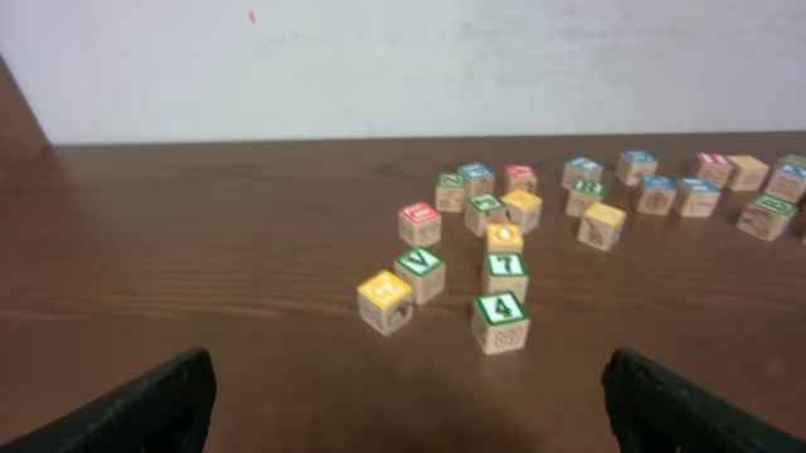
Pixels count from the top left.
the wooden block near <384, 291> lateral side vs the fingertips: Left.
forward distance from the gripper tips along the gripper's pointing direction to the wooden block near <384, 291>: 0.178 metres.
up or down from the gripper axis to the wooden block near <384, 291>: Down.
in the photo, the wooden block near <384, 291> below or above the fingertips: Above.
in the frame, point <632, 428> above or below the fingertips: Below.
